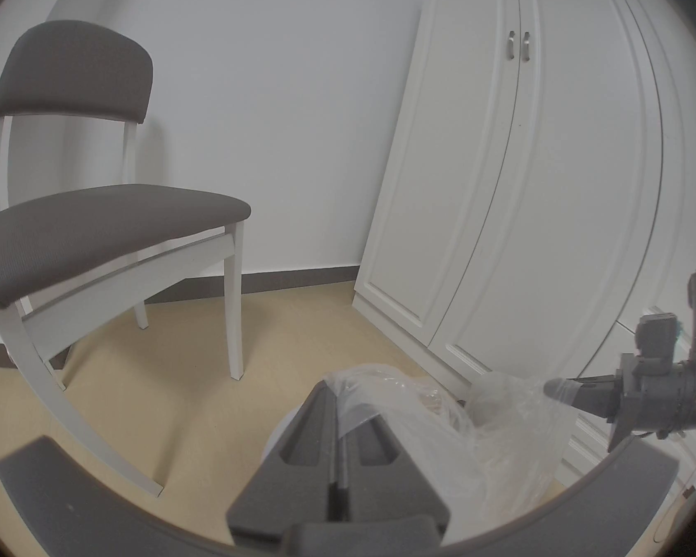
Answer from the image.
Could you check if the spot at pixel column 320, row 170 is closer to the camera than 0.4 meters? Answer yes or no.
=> No.
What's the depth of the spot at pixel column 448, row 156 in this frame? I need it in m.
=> About 0.544 meters.
